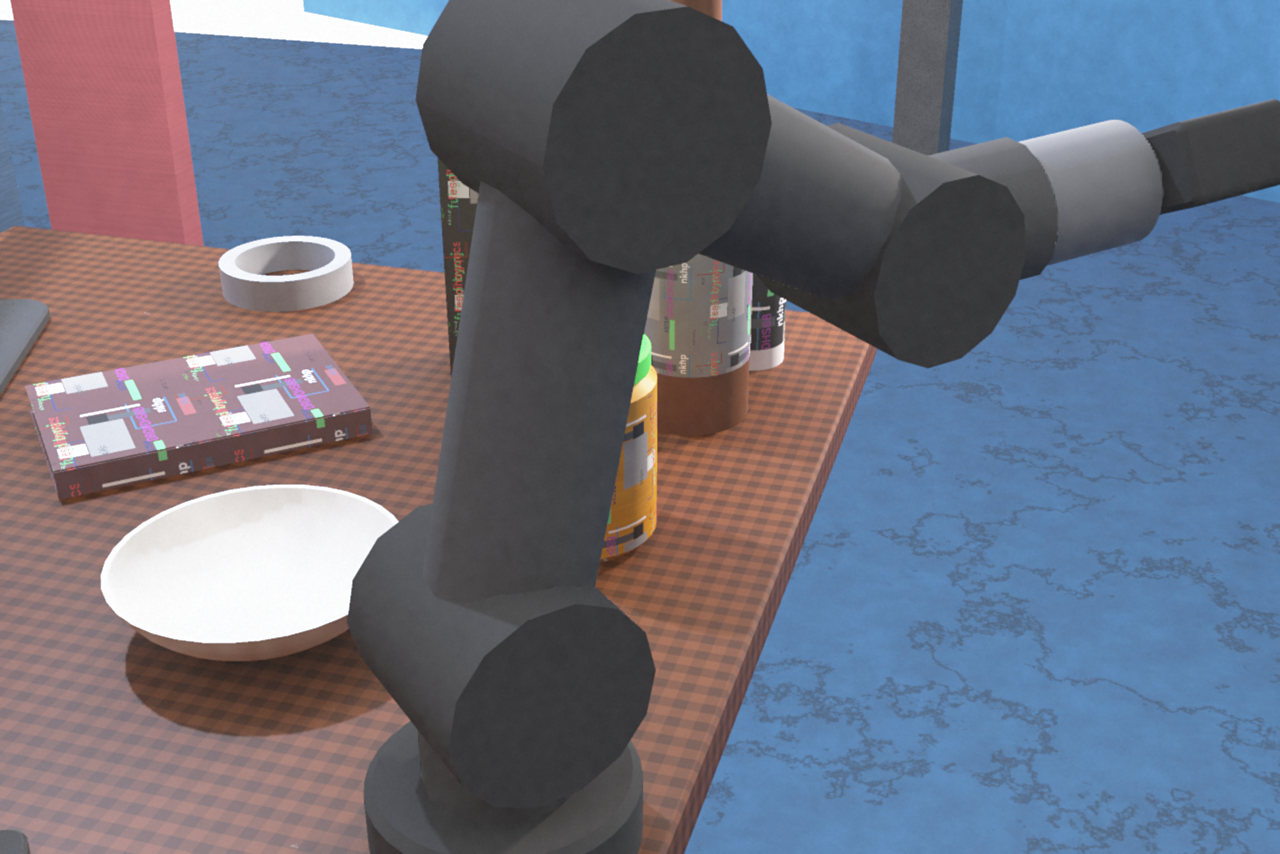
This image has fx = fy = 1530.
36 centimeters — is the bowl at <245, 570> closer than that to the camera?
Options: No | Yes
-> No
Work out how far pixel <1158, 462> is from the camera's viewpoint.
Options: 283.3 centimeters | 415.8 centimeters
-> 283.3 centimeters
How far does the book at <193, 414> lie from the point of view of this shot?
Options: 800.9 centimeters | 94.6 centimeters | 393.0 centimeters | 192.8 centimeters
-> 94.6 centimeters
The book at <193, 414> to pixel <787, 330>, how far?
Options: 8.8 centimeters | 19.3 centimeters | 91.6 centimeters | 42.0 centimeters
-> 42.0 centimeters
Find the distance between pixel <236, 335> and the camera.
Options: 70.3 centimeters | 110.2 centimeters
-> 110.2 centimeters
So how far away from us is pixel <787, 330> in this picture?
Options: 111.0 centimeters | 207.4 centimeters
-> 111.0 centimeters
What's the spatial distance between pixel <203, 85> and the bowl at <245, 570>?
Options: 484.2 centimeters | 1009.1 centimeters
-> 484.2 centimeters
